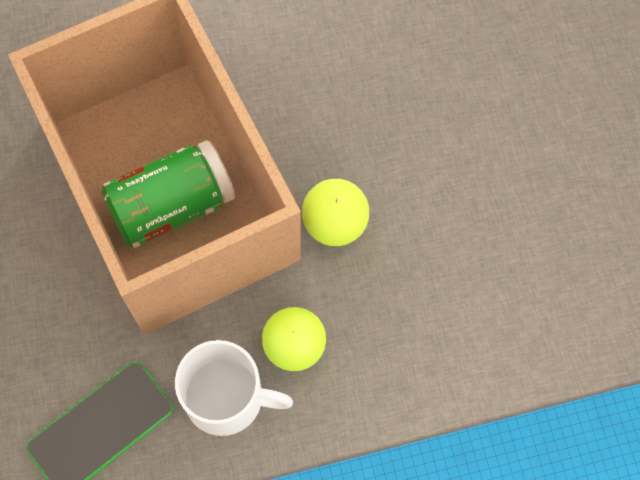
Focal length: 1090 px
What depth does the camera see the phone at 100,426 at?
(A) 2 ft
(B) 4 ft
B
Quick one: depth of the spot at pixel 82,269?
(A) 4 ft
(B) 18 ft
(C) 11 ft
(D) 7 ft
A
Checking: how far is the mug at 223,388 from my camera right now? Report lengths in feet. Round it.
4 ft
Give me the direct distance from the mug at 223,388 to the spot at pixel 371,208. Report lengths in feet. Round it.
1 ft
Judge whether the spot at pixel 371,208 lies more than 9 ft away from the camera.
(A) No
(B) Yes
A
Guess how far the jar at 168,193 is from the lens. Report lengths in feet. Round it.
4 ft
If I'm looking through this camera, how far away is the spot at pixel 173,8? Report lengths in feet. Round it.
4 ft
